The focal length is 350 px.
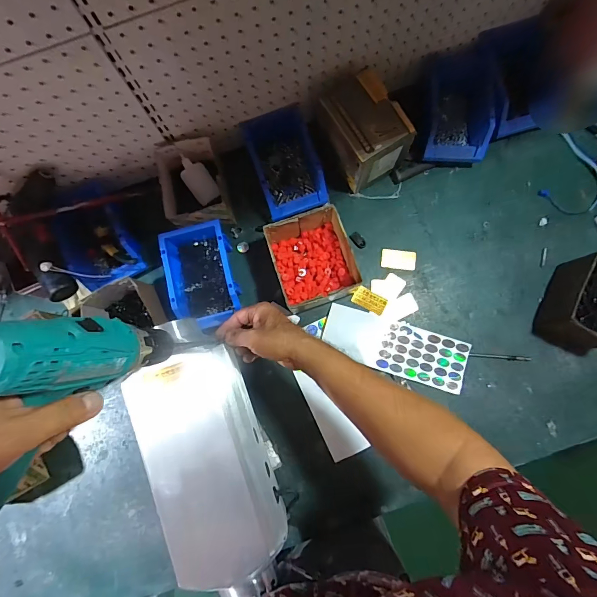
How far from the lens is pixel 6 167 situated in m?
0.571

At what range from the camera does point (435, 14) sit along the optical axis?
567 millimetres

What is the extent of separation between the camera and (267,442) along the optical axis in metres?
0.587

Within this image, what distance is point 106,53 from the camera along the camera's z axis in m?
0.456

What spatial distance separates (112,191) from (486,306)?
2.468ft

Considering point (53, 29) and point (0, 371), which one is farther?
point (53, 29)

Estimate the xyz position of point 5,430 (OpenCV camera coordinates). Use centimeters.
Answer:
(-19.5, 8.8, 23.5)

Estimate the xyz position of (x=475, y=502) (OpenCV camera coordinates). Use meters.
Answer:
(0.149, 0.171, 0.296)

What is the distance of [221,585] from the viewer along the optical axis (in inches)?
17.06

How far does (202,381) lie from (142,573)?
422 mm

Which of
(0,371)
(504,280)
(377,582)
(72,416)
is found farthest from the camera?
(504,280)

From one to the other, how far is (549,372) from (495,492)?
17.18 inches

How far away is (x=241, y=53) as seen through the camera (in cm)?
51.9

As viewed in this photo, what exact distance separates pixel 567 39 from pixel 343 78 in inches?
15.72

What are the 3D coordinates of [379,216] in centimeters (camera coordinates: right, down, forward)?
(15.9, -16.1, 69.5)

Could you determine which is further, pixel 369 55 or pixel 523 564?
pixel 369 55

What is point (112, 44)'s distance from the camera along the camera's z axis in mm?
449

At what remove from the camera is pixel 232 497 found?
449mm

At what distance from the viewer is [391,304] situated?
667mm

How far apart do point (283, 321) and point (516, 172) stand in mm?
561

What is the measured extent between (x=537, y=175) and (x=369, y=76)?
0.375m

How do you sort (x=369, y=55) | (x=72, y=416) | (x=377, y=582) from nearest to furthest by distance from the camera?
1. (x=72, y=416)
2. (x=377, y=582)
3. (x=369, y=55)
